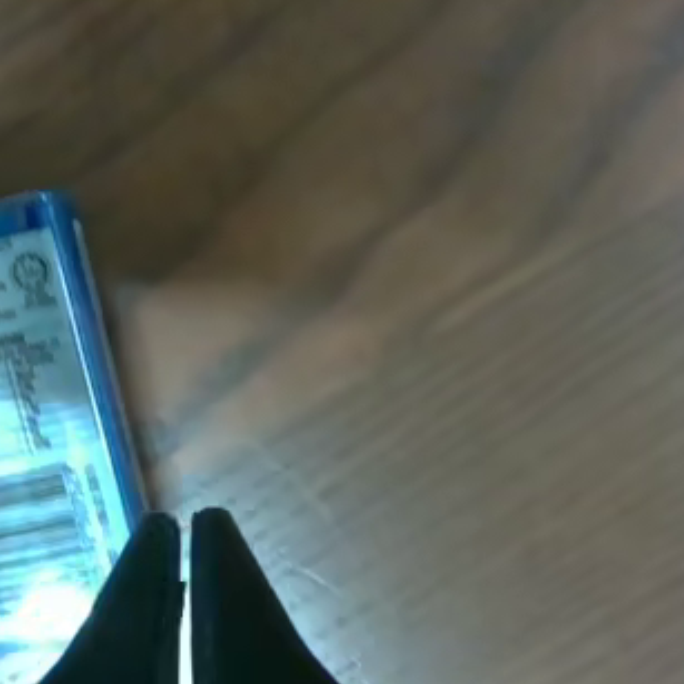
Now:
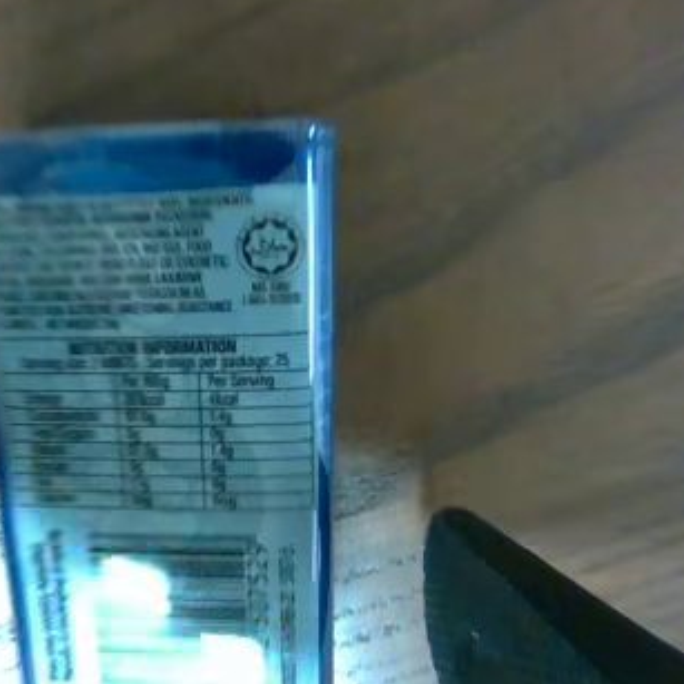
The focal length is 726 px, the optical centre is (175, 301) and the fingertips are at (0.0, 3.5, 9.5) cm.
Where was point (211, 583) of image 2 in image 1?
[47, 502]
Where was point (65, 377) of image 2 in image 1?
out of view
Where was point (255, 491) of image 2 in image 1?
[59, 432]
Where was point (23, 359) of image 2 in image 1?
out of view
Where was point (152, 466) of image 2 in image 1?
out of view
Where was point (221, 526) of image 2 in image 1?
[44, 461]
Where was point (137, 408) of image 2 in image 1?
out of view
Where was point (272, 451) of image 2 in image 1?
[64, 403]
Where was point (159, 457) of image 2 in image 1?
out of view
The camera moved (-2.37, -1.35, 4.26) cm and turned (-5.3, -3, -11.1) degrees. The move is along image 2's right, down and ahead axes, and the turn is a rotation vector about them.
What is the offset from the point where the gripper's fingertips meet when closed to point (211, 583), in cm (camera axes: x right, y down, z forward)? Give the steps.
Same point in image 1: (47, 502)
Lens distortion: small
Corrected for the turn = (47, 502) rotated by (5.3, 3, 11.1) degrees = (59, 407)
Shift in y = 407 - 583 = -176 px
Pixels from centre = 407 - 301 = 106 px
Depth = (focal length * move down - pixels from centre * move ahead) / shift = (726 * (-1.35) - 106 * 4.26) / (-176) = (-980.1 - 451.56) / (-176) = -1431.66 / (-176) = 8.1 cm
Right of the camera = (x - centre x) * depth / focal length = (211 - 175) * 8.1 / 726 = 0.4 cm
Down from the camera = (y - centre y) * depth / focal length = (583 - 301) * 8.1 / 726 = 3.1 cm
Offset = (right, down, depth) - fingertips = (0.4, 3.1, 8.1) - (0.0, 3.5, 9.5) = (0.4, -0.4, -1.4) cm
Between the fingers? yes
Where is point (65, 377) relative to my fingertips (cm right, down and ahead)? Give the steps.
Same point in image 1: out of view, so can't triangulate
Depth ~ 7.6 cm
Right of the camera = (x - centre x) * depth / focal length = (65 - 175) * 7.6 / 726 = -1.2 cm
Down from the camera = (y - centre y) * depth / focal length = (377 - 301) * 7.6 / 726 = 0.8 cm
Offset = (right, down, depth) - fingertips = (-1.2, 0.8, 7.6) - (0.0, 3.5, 9.5) = (-1.2, -2.7, -1.9) cm
Between the fingers? no
